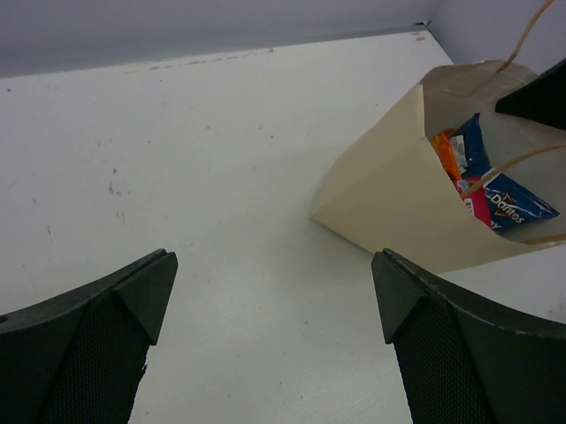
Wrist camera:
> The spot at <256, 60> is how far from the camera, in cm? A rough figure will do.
67 cm.
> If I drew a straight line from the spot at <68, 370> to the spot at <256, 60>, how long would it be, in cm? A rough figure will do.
Straight line: 68 cm.
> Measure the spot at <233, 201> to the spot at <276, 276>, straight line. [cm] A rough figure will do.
13 cm or so.
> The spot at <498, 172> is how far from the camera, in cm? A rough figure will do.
Its depth is about 41 cm.
